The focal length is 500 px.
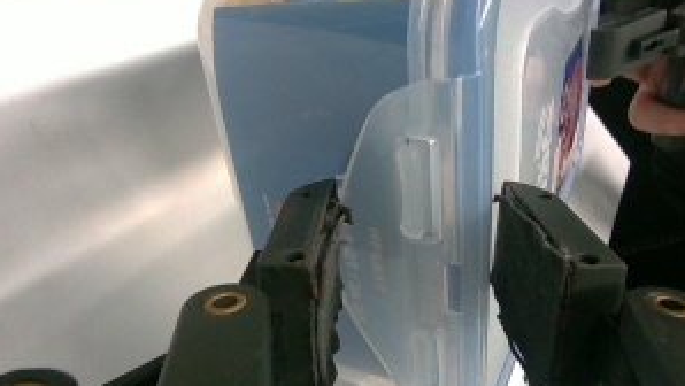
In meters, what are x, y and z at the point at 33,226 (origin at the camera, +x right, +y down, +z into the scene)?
(-0.086, 0.009, 0.144)

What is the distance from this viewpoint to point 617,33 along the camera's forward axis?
20.8cm

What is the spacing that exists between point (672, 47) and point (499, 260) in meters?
0.190

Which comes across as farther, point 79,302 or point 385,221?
point 79,302

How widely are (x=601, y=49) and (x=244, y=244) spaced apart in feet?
0.559

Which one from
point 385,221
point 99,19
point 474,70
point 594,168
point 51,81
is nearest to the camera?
point 474,70

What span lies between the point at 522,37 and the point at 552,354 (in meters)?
0.086

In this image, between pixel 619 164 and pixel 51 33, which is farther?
pixel 619 164

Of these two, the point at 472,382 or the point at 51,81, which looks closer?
the point at 472,382

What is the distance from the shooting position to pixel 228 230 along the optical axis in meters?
0.179

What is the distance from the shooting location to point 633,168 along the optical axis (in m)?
0.480

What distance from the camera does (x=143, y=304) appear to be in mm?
150

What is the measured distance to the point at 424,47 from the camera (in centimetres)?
9.1

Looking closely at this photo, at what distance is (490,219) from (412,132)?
2.7cm

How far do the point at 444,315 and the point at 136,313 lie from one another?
91 millimetres

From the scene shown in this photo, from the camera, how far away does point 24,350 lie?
0.128m

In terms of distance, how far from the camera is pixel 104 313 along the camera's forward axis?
0.143 metres

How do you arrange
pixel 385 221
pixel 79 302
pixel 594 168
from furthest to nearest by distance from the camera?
pixel 594 168, pixel 79 302, pixel 385 221

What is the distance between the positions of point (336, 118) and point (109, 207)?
8.7 centimetres

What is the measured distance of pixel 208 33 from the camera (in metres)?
0.130

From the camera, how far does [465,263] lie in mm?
103

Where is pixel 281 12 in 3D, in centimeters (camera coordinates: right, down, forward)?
(-1.3, -3.9, 11.1)

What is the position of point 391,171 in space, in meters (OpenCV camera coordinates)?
(0.011, -0.004, 0.104)
